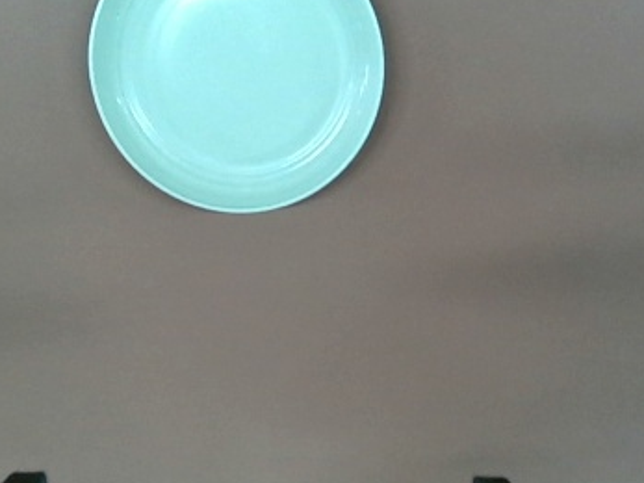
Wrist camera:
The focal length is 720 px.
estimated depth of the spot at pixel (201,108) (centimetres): 50.8
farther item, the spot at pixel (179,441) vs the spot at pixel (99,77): spot at pixel (179,441)
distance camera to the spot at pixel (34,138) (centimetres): 52.0
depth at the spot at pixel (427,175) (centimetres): 52.7
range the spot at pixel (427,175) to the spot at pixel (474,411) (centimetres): 20.3
